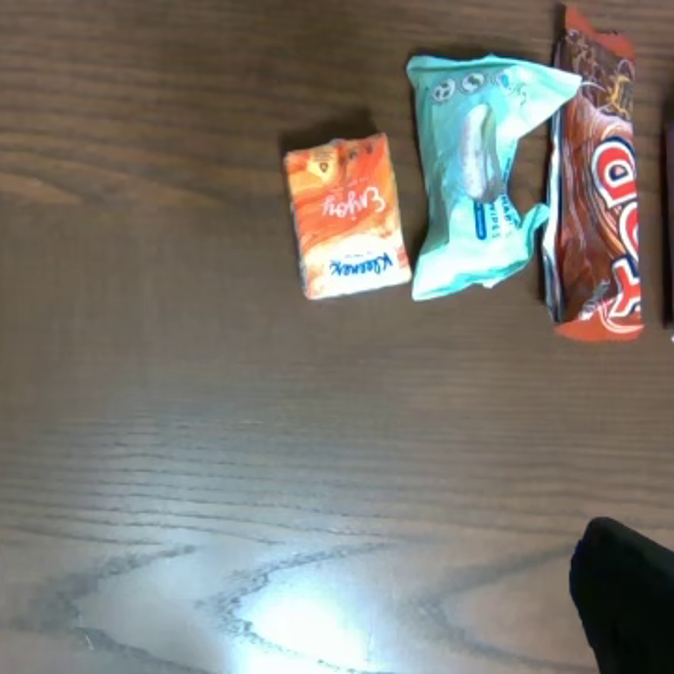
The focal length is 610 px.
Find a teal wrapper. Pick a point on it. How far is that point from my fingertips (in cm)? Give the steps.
Where the fingertips would meet: pixel (276, 553), depth ≈ 9.5 cm
Teal wrapper: pixel (491, 96), depth ≈ 28.4 cm
Forward = object depth - fingertip depth = 28.4 - 9.5 = 18.9 cm
Right of the fingertips ≈ 9.9 cm
Down from the fingertips ≈ -14.7 cm
Straight-line distance = sqrt(forward^2 + right^2 + down^2) = sqrt(18.9^2 + 9.9^2 + (-14.7)^2) = 25.9 cm
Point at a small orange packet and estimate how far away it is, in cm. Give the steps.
Position in the image: (354, 261)
Opposite edges: (333, 143), (359, 290)
Size in pixels = sqrt((359 - 333)^2 + (290 - 143)^2) = 149 px
Real size ≈ 7.4 cm
Distance = focal length * real size / size in pixels = 610 * 7.4 / 149 = 30.3 cm
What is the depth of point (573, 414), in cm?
33.4
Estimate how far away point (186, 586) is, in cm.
32.6
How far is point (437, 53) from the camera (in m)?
0.325
